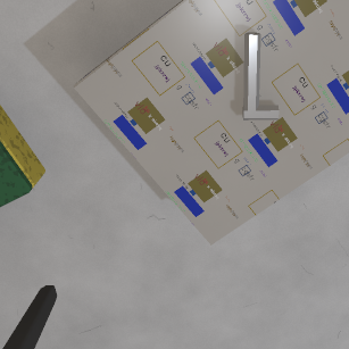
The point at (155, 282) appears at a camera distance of 36.0 centimeters.
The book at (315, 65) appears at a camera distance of 26.1 centimeters.
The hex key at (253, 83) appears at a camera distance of 26.0 centimeters.
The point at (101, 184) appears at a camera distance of 33.3 centimeters.
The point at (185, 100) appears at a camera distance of 27.3 centimeters.
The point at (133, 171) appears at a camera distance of 32.9 centimeters.
